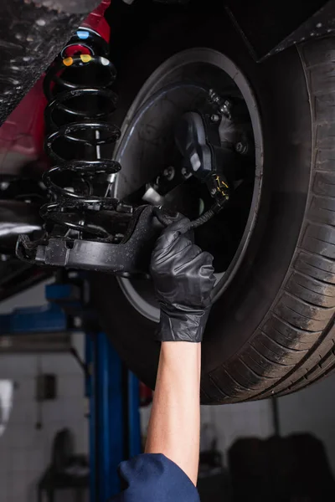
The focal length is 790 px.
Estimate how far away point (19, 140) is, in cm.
151.4
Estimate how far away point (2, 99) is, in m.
1.02
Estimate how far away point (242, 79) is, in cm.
110.2
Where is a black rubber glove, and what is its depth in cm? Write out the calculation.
Location: (182, 284)
Opposite edges: (178, 217), (185, 340)
Size in pixels = √((185 - 178)² + (340 - 217)²) = 123 px
Actual size ≈ 17.5 cm
Distance = focal length · actual size / size in pixels = 790 · 17.5 / 123 = 112.4 cm
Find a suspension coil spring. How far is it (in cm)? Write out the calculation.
Location: (79, 135)
Opposite edges: (77, 234), (85, 28)
Size in pixels = √((85 - 77)² + (234 - 28)²) = 206 px
Actual size ≈ 32.9 cm
Distance = focal length · actual size / size in pixels = 790 · 32.9 / 206 = 126.2 cm
